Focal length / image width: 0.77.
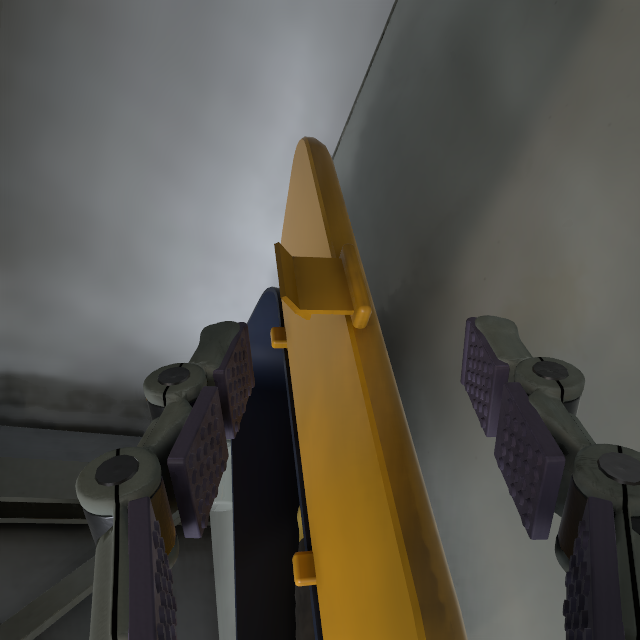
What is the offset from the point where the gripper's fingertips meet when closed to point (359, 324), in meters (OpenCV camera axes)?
(0.003, -0.015, 0.028)

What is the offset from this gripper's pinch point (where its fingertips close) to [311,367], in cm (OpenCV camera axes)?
(-1.4, 0.5, 8.8)

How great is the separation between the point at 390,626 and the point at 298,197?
0.200 metres

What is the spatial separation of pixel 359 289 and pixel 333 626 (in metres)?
0.125

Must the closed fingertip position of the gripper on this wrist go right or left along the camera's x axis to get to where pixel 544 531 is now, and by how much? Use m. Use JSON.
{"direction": "right", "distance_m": 0.035}

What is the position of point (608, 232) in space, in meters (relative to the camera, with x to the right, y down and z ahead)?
(0.108, -0.033, 0.187)

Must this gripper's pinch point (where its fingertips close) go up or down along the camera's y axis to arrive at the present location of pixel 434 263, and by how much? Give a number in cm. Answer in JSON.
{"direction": "up", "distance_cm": 4.8}

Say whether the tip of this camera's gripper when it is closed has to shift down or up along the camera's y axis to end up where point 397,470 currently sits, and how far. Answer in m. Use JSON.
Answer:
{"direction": "down", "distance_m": 0.025}

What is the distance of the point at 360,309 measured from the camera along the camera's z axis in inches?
6.39

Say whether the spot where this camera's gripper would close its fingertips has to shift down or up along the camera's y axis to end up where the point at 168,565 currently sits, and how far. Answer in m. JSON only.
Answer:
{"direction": "down", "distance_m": 0.028}

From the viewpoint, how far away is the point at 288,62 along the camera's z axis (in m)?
0.512

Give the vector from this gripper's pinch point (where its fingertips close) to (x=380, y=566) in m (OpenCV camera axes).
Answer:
(0.006, 0.051, -0.003)

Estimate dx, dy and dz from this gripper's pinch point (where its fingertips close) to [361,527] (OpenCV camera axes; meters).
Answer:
(0.002, 0.047, 0.014)

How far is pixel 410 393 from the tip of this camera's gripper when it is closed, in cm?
15.0

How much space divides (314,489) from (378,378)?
0.086 meters

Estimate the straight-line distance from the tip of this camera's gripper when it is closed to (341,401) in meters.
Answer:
0.040

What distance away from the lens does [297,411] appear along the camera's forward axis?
0.260m

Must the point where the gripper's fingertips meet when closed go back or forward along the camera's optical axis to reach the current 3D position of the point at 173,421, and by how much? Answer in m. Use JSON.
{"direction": "back", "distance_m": 0.032}

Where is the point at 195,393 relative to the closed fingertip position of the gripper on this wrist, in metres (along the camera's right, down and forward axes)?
(-0.040, 0.001, -0.021)

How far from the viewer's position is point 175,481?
0.098 m
